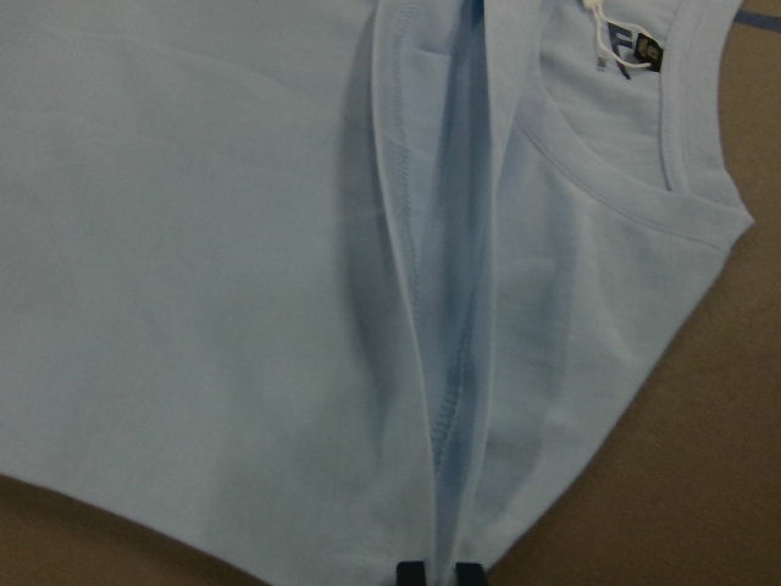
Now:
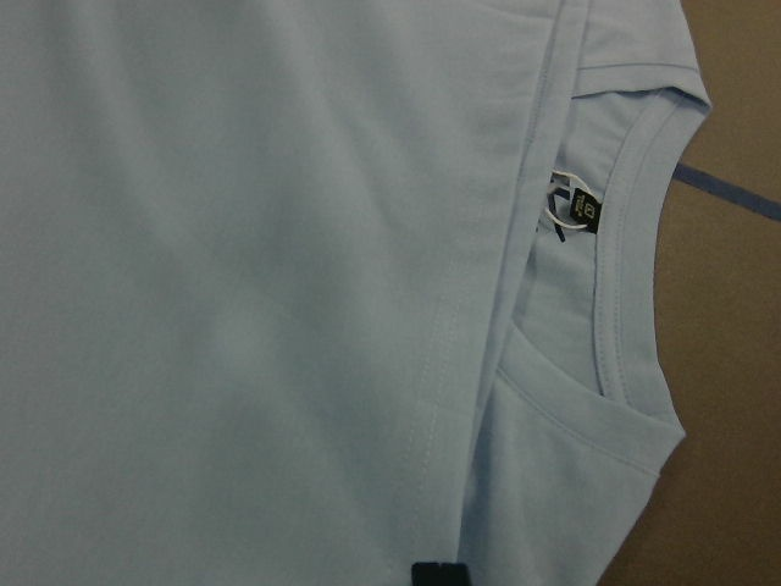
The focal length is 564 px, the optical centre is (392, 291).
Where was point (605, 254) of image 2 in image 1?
[669, 86]
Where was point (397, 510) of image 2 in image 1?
[487, 277]
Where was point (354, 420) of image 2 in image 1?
[447, 215]
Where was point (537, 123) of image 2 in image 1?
out of view
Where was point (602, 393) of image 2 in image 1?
[669, 190]
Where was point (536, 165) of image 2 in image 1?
[600, 22]
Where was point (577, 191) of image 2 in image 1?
[640, 35]
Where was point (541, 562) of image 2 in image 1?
[619, 318]
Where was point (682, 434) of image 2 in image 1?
[751, 220]
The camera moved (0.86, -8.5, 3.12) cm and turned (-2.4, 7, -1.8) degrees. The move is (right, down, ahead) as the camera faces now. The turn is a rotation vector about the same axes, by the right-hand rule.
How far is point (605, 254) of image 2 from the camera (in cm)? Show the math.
Match in image 1: (669, 86)
Lens distortion: small
With the camera's turn undone = (669, 86) rotated by (2.4, -7, 1.8) degrees = (598, 78)
Parallax in y = 78 - 254 = -176 px
Pixels from centre = 78 - 291 = -213 px
Depth = (focal length · move down - pixels from centre · move ahead) / parallax = (564 · (-8.5) - (-213) · 3.12) / (-176) = (-4794 - (-664.56)) / (-176) = -4129.44 / (-176) = 23.5 cm
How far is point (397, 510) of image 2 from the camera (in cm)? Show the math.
Match in image 1: (487, 277)
Lens distortion: small
With the camera's turn undone = (487, 277) rotated by (2.4, -7, 1.8) degrees = (418, 256)
Parallax in y = 256 - 510 = -254 px
Pixels from centre = 256 - 291 = -35 px
Depth = (focal length · move down - pixels from centre · move ahead) / parallax = (564 · (-8.5) - (-35) · 3.12) / (-254) = (-4794 - (-109.2)) / (-254) = -4684.8 / (-254) = 18.4 cm
